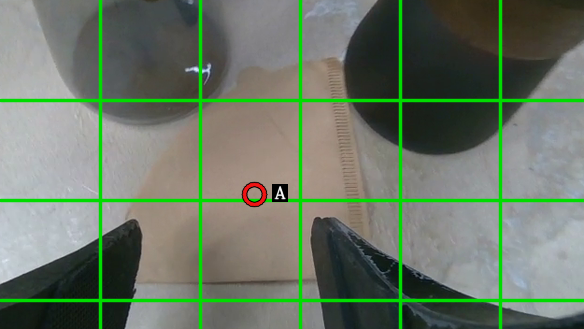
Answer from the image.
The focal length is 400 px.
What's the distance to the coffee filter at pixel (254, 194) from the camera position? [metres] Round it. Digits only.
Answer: 0.20
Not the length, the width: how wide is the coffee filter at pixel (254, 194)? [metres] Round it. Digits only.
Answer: 0.11
